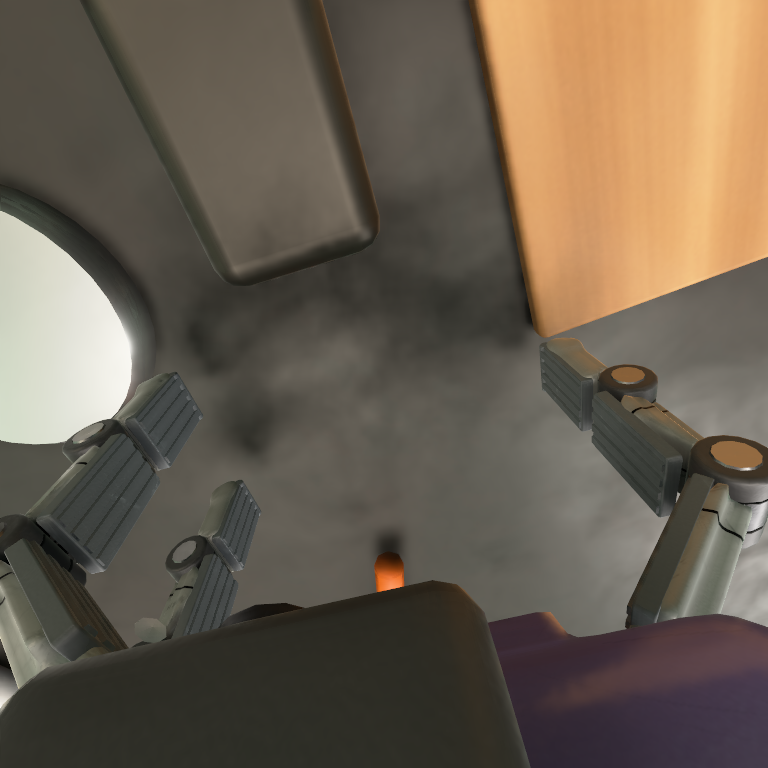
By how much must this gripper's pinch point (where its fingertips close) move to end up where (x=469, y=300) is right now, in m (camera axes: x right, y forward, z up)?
(0.037, 0.004, 0.043)

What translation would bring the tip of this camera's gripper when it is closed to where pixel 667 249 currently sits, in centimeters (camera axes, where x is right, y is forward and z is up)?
(10.6, -1.0, 5.9)

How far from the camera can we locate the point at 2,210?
11.9 cm

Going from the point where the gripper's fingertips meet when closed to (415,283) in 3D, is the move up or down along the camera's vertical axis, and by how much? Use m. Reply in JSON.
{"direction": "up", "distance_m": 0.049}

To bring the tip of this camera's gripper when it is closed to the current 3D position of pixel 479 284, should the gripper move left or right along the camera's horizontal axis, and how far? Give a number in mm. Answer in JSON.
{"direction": "right", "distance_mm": 40}

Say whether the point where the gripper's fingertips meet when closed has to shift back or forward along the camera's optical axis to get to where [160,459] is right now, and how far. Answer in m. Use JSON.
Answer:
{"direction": "back", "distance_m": 0.032}

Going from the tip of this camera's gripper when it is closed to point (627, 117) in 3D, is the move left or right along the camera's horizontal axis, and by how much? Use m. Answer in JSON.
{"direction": "right", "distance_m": 0.078}

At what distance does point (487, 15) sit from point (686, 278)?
11.4 centimetres

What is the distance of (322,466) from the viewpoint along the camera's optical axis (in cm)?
19.5

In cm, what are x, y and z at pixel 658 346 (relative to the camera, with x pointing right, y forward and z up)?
(12.3, 17.5, 1.7)

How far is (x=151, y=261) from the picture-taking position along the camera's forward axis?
0.466ft

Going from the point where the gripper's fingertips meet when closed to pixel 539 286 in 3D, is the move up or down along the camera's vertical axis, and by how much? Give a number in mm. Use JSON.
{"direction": "up", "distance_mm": 46}

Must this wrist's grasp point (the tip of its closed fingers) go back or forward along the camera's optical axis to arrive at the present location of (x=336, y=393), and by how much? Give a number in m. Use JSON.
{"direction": "forward", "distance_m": 0.021}

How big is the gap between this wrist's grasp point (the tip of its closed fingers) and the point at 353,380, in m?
0.024

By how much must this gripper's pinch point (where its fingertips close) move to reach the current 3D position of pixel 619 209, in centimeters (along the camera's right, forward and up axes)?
(8.4, -1.8, 7.0)

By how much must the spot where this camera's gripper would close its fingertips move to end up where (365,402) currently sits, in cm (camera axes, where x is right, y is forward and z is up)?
(-0.6, 2.5, 0.1)

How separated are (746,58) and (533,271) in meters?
0.082

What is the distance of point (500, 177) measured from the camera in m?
0.137

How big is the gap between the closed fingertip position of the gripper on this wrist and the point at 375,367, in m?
0.023
